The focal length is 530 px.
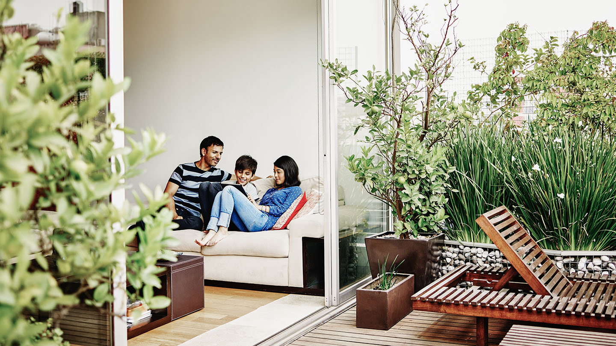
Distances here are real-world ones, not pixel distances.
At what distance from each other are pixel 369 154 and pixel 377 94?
0.78 metres

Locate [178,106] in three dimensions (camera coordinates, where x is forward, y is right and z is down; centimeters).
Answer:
(620, -151, -78)

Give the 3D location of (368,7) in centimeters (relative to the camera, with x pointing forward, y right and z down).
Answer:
(433, 50, -135)

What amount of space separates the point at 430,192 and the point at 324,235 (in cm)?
85

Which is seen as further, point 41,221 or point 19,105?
point 41,221

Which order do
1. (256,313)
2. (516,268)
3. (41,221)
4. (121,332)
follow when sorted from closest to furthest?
1. (41,221)
2. (121,332)
3. (516,268)
4. (256,313)

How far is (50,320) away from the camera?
150 centimetres

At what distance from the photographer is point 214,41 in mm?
5965

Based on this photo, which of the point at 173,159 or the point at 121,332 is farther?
the point at 173,159

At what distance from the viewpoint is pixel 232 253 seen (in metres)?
4.28

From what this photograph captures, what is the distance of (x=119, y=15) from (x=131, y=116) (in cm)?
475

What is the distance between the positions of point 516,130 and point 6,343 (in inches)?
168

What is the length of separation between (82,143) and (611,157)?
3585 millimetres

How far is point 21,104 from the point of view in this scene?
801 mm

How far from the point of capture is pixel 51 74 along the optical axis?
3.05ft

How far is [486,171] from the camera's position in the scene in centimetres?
394

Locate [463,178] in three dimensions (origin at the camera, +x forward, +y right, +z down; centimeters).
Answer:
(398, 116, 4)

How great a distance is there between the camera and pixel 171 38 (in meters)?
6.24

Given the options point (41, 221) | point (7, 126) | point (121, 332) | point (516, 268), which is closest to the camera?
point (7, 126)

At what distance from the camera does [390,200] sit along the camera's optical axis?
156 inches

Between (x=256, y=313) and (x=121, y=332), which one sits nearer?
(x=121, y=332)

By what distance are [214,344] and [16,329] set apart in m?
2.27

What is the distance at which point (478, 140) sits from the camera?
13.1ft
